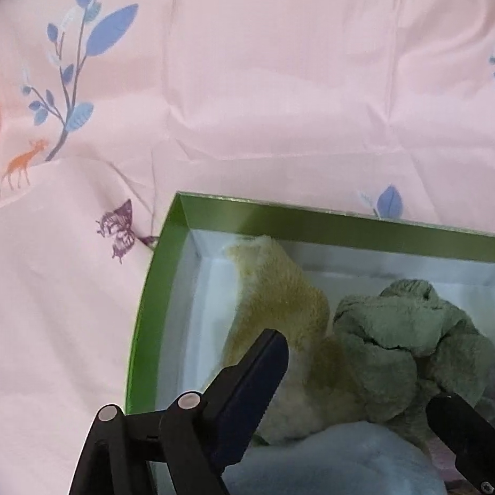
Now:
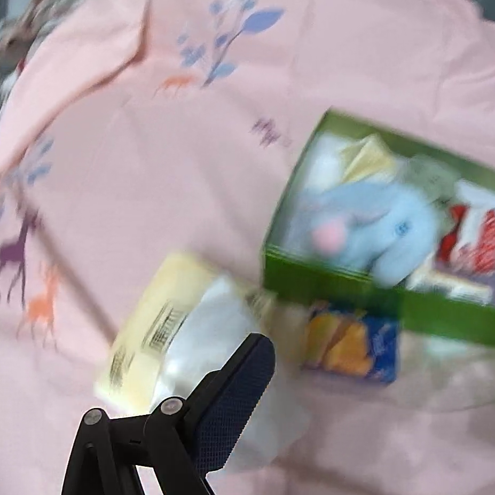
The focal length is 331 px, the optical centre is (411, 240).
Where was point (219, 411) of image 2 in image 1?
on the gripper
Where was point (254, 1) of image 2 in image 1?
[99, 5]
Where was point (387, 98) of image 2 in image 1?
[314, 100]
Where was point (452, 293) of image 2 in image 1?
out of view
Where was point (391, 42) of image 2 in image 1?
[310, 11]
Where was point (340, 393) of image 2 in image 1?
out of view
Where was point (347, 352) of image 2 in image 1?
out of view
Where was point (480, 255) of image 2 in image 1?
out of view
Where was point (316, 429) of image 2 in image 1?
out of view
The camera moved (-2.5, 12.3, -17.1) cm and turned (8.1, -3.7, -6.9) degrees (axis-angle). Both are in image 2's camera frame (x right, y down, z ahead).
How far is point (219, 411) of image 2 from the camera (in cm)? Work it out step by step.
Same point in image 1: it moves with the camera, so can't triangulate
Estimated depth ≈ 6.5 cm
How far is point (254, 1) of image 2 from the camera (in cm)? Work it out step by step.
Same point in image 1: (99, 5)
Lens distortion: too large to triangulate
Estimated depth ≈ 35.7 cm
